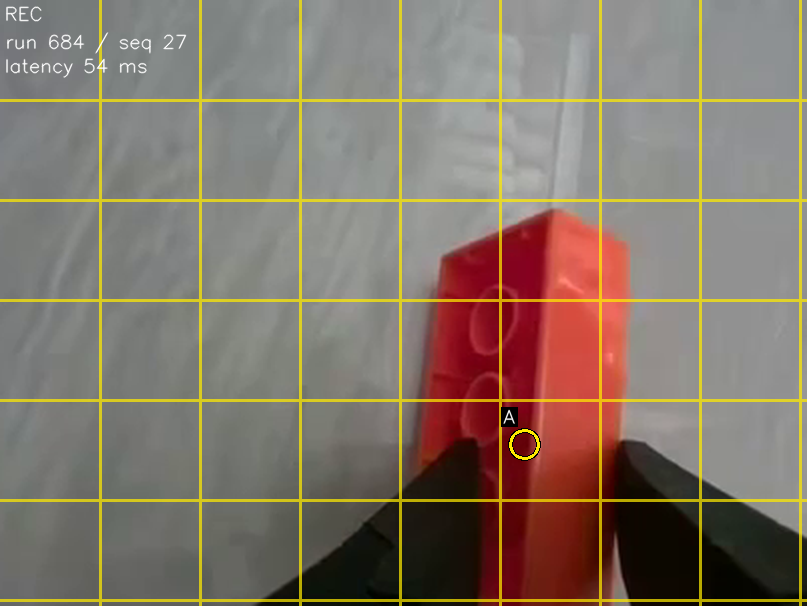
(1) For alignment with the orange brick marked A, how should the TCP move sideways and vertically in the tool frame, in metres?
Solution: 0.004 to the left, 0.011 up
